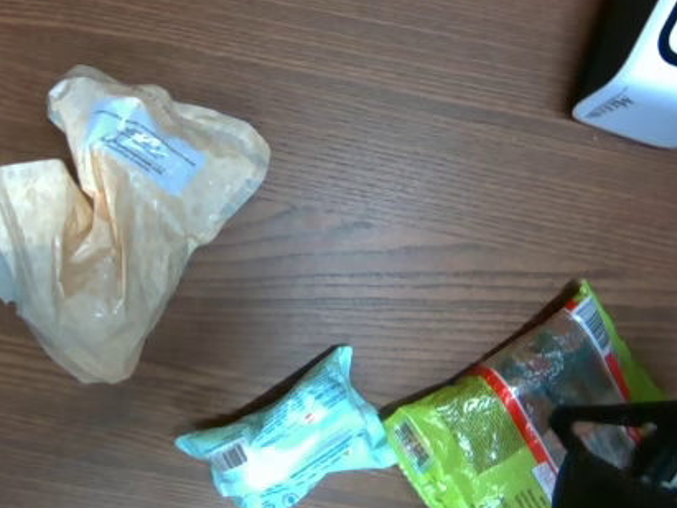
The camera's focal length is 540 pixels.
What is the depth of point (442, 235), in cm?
37.9
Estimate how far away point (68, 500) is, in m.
0.375
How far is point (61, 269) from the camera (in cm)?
30.7
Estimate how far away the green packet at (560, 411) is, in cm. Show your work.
True span ≈ 17.7 cm
Edges: (428, 505), (633, 361)
Span in the image = √((633 − 428)² + (505 − 361)²) = 251 px
Depth = focal length × true span / span in the image = 540 × 17.7 / 251 = 38.1 cm
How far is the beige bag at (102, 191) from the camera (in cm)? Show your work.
True span ≈ 16.0 cm
Edges: (20, 314), (168, 96)
Span in the image = √((168 − 20)² + (314 − 96)²) = 263 px
Depth = focal length × true span / span in the image = 540 × 16.0 / 263 = 32.9 cm
